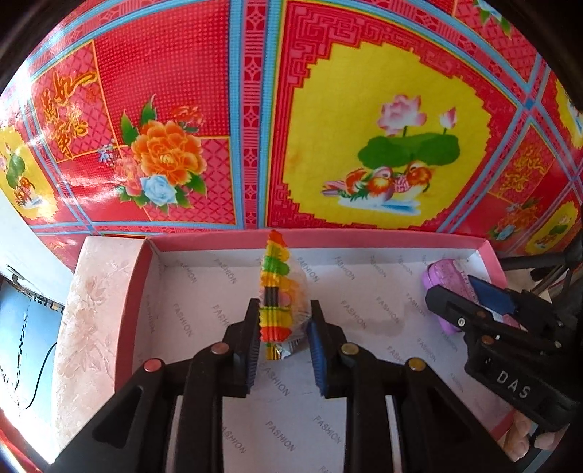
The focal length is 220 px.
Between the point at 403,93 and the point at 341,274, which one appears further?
the point at 341,274

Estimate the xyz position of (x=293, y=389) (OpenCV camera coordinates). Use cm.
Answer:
(0.2, 8.2, 9.9)

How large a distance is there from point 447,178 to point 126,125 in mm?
175

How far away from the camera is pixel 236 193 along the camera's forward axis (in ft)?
0.388

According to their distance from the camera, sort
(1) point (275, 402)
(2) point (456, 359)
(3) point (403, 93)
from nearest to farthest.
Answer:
(3) point (403, 93)
(1) point (275, 402)
(2) point (456, 359)

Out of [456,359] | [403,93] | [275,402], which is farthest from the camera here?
[456,359]

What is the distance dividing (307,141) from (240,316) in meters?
0.100

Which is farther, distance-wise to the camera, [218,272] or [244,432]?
[218,272]

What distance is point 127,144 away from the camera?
3.33 inches

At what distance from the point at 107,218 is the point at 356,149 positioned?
17.2 cm

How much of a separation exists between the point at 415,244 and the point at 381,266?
1.20 inches

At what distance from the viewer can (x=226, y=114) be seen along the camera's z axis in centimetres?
8.2

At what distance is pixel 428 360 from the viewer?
0.375ft

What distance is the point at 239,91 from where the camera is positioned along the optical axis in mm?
74

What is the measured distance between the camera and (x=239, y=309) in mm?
123

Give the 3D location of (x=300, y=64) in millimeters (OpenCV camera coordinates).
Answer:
(4, -65, 66)

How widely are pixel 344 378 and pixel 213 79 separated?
123 mm

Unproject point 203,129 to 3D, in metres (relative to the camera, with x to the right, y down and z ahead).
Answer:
(-0.039, -0.049, 0.087)

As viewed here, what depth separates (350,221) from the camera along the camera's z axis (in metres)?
0.137

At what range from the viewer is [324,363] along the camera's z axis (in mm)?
71

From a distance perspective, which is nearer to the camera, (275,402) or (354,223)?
(275,402)

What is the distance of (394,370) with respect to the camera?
0.065m

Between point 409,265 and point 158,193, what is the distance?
0.185m
